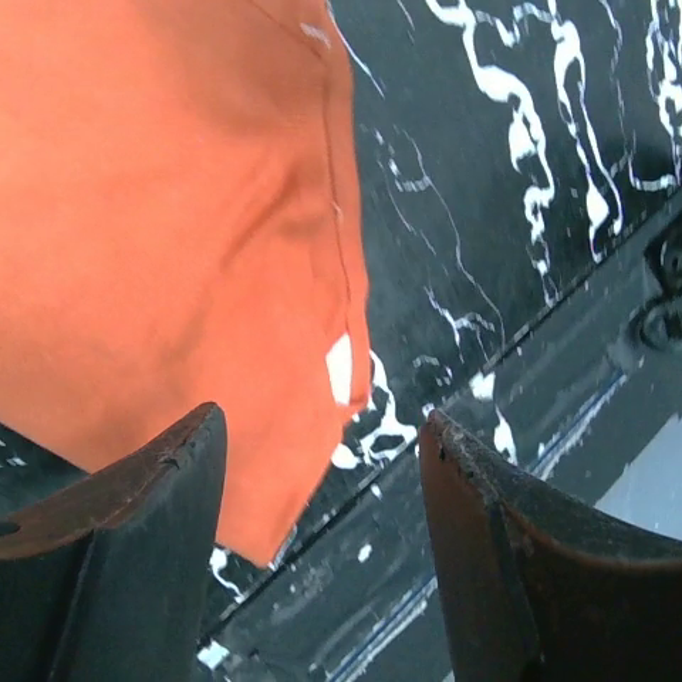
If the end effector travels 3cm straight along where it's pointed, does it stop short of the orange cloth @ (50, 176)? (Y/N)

Y

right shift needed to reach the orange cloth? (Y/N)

N

